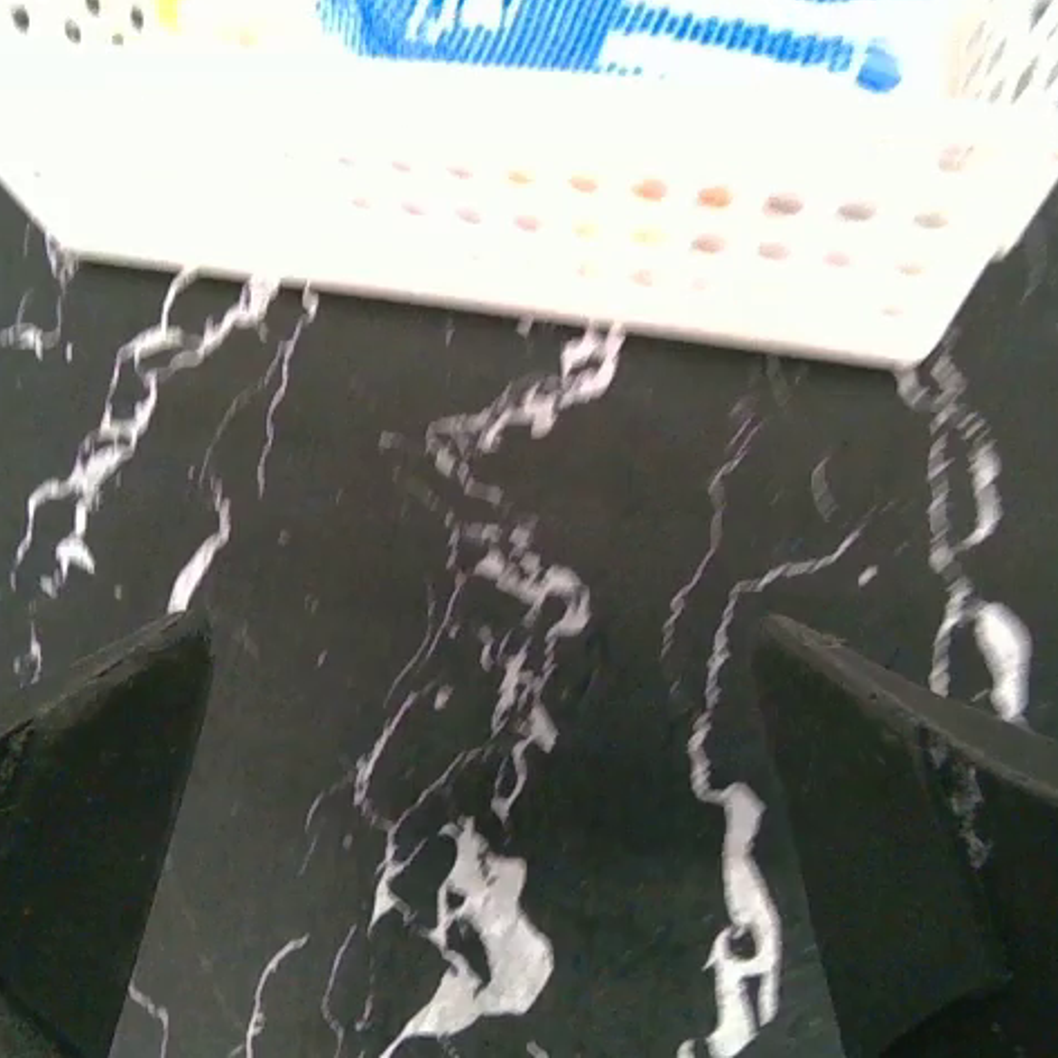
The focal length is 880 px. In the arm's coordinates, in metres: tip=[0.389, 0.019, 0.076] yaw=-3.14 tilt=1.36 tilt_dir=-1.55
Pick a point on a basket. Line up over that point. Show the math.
Basket: pixel (821, 218)
Where the gripper would land: (508, 736)
Error right in the image ≈ 0.074 m
Error up in the image ≈ 0.094 m
Image right, in the arm's axes = (cos(yaw), sin(yaw)) = (cos(-3.14), sin(-3.14)) = (-1.000, -0.002)
Image up, in the arm's axes = (-sin(yaw), cos(yaw)) = (0.002, -1.000)
Move = error right × image right + error up × image up = 0.074 × (-1.000, -0.002) + 0.094 × (0.002, -1.000) = (-0.074, -0.094) m
New position = tip + move = (0.389, 0.019) + (-0.074, -0.094) = (0.315, -0.075) m
Length of the move = √((-0.074)² + (-0.094)²) = 0.120 m
Lined up already (within 0.02 m)? 0.120 ≥ 0.02, so no
